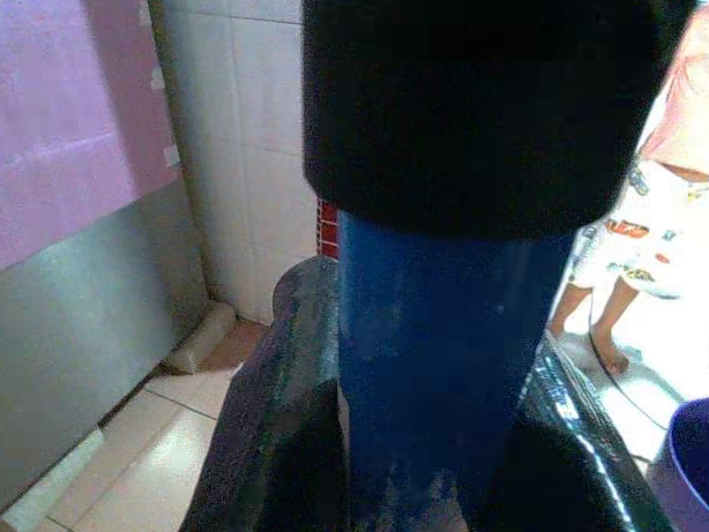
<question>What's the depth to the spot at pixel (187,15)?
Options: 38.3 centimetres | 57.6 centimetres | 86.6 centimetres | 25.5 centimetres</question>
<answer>86.6 centimetres</answer>
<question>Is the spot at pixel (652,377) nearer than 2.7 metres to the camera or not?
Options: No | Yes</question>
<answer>Yes</answer>
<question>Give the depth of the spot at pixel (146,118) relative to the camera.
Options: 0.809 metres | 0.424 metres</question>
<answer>0.809 metres</answer>
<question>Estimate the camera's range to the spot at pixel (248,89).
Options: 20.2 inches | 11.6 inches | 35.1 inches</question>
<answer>35.1 inches</answer>
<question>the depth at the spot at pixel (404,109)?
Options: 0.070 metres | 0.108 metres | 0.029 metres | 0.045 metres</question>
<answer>0.045 metres</answer>
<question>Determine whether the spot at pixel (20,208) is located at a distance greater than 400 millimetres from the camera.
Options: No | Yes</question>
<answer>Yes</answer>
